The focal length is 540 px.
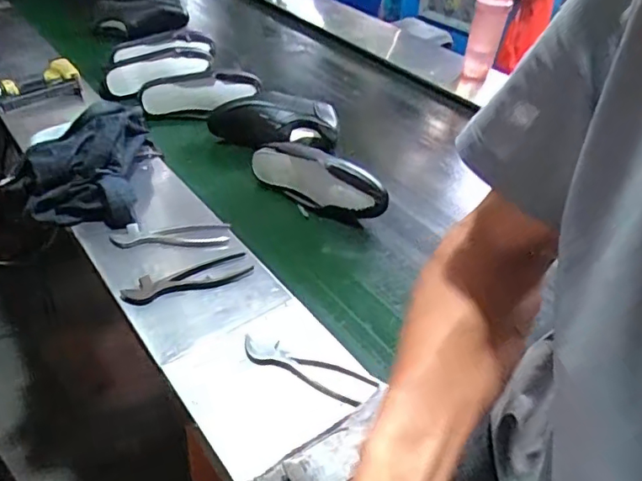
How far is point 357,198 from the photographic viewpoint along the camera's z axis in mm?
968

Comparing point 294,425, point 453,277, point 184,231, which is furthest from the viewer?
point 184,231

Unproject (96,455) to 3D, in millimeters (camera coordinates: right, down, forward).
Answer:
(-568, 544, 1339)

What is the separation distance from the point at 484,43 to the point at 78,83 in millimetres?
1018

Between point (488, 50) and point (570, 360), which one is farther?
point (488, 50)

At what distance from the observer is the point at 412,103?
151.0 centimetres

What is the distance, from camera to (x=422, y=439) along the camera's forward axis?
32.3 centimetres

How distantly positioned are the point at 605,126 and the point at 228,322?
0.606 metres

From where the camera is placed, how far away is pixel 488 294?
392mm

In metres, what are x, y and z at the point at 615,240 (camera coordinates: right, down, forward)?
(0.138, 0.000, 0.258)

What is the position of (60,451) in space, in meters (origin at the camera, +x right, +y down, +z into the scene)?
(-0.656, 0.530, 1.327)

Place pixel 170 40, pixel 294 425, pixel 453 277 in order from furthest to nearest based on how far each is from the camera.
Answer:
pixel 170 40
pixel 294 425
pixel 453 277

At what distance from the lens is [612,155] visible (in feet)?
0.868

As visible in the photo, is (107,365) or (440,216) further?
(107,365)

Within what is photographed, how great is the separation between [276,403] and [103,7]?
1.356 meters

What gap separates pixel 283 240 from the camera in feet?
3.213

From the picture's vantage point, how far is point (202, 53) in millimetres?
1455

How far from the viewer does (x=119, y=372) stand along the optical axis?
1.464 metres

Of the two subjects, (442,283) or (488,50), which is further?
(488,50)

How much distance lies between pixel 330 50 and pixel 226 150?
2.091ft

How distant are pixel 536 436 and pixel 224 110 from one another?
977 millimetres

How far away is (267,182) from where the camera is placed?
1036 millimetres

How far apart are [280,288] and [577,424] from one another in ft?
1.927
